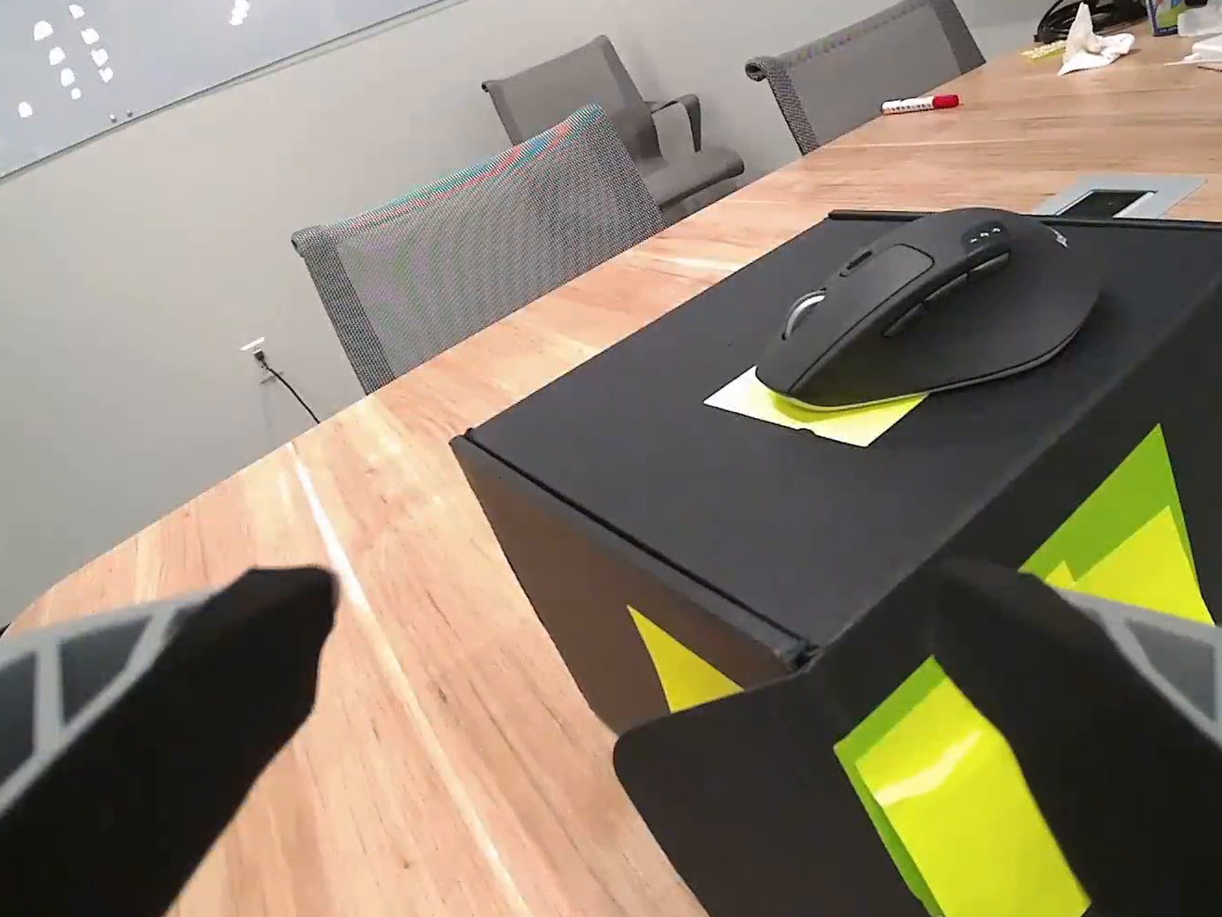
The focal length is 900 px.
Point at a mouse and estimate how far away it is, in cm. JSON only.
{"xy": [938, 315], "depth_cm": 26.8}
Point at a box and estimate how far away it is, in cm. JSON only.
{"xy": [938, 455], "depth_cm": 23.4}
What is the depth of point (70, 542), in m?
2.39
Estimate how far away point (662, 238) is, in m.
1.13
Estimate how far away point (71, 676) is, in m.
0.07
